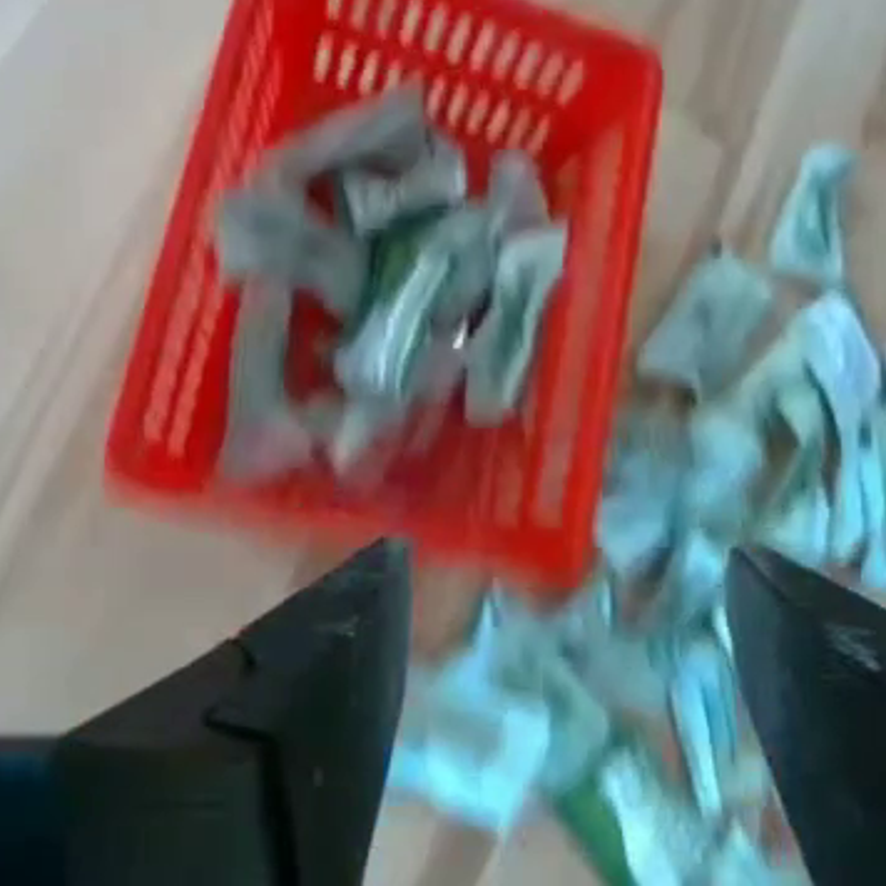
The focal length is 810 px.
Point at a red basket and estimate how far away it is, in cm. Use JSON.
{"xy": [543, 88], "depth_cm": 24.3}
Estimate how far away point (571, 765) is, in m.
0.248
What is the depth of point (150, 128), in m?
0.239
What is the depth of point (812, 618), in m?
0.085
